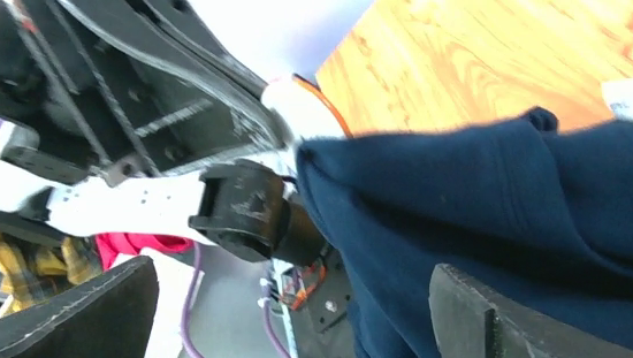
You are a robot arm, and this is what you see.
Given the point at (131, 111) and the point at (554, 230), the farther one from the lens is the point at (131, 111).
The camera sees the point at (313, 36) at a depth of 72.6 cm.
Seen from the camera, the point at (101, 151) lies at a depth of 22.5 cm.
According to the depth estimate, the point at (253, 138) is 18.5 cm from the camera.
